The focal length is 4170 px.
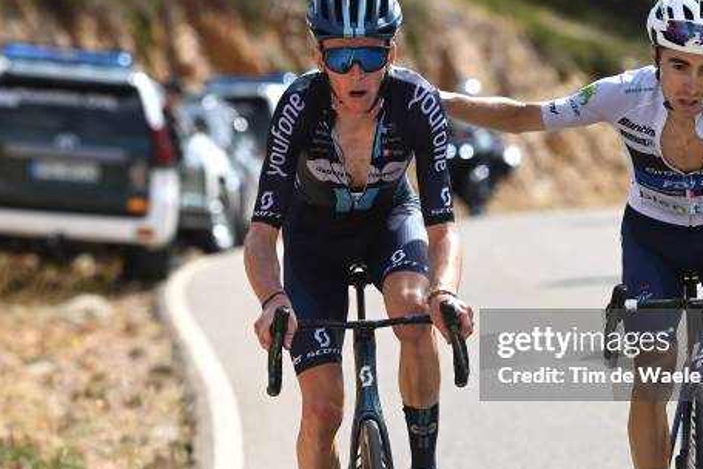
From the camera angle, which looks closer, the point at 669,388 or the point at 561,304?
the point at 669,388

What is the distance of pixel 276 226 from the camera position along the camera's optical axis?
13574 mm

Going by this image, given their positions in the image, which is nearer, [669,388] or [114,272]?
[669,388]

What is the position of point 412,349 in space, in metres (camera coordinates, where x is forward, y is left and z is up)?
(13.48, -0.20, -0.37)

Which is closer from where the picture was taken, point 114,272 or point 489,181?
point 114,272

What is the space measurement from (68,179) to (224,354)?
24.9 ft

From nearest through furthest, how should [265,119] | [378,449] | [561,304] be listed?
1. [378,449]
2. [561,304]
3. [265,119]

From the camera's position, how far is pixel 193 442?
2140cm

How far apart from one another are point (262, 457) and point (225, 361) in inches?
262

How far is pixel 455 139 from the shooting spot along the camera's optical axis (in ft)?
217

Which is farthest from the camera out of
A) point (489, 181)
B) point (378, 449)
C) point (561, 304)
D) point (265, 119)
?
point (489, 181)

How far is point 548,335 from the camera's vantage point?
30.0 m

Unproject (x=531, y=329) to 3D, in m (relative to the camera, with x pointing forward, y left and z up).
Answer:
(30.53, -1.32, -0.70)

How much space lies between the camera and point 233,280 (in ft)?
124

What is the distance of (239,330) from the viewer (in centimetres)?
3062

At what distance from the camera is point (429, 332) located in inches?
535

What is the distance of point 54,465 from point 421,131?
23.8 feet

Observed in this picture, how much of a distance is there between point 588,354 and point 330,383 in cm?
1233

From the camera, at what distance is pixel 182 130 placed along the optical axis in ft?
134

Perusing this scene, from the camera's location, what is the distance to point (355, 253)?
14.2m

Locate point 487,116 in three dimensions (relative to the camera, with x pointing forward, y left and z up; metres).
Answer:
(15.32, -0.50, 0.43)

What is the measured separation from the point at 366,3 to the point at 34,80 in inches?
874

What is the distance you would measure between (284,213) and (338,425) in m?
0.80
